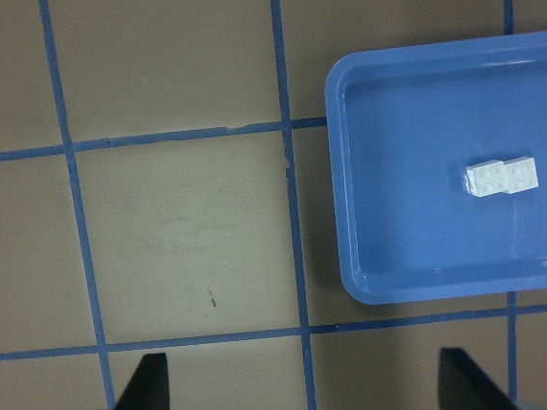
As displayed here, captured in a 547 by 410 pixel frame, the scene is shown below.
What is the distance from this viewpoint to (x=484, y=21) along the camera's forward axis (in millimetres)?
465

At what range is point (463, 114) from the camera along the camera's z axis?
48.0cm

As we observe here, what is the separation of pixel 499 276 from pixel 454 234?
6.4 cm

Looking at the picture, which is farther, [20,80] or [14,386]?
[14,386]

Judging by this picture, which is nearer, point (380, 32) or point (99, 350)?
point (380, 32)

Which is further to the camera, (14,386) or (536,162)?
(14,386)

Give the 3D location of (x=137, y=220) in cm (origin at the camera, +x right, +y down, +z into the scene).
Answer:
(-15.3, 1.7, 49.7)

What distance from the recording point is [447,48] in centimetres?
43.9

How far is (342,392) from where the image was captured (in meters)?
0.534

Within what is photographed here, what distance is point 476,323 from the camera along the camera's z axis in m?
0.520

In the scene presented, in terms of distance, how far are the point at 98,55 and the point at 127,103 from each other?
0.188 feet

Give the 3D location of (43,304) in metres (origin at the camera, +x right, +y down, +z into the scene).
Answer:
(-0.268, 0.116, 0.513)

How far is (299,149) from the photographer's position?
1.592 feet

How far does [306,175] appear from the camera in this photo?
0.490 meters

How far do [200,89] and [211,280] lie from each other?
214 millimetres

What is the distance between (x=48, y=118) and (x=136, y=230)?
155 mm

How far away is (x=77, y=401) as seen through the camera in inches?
21.01

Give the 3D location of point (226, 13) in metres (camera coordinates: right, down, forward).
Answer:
(-0.049, -0.200, 0.460)

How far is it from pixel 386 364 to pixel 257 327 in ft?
0.522

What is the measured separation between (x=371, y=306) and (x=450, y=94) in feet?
0.823

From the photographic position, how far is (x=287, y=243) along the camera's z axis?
503mm
